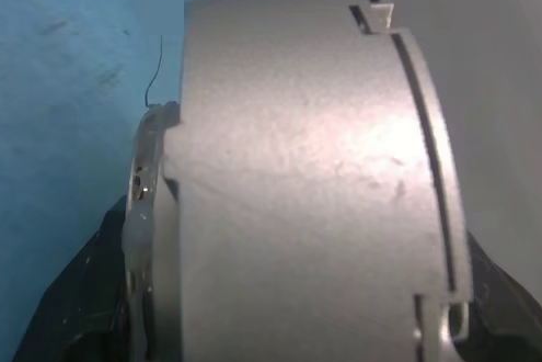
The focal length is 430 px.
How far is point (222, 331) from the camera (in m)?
0.06
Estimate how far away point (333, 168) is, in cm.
5.9
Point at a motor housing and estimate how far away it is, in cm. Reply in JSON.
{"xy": [307, 212], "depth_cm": 5.7}
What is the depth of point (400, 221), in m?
0.06
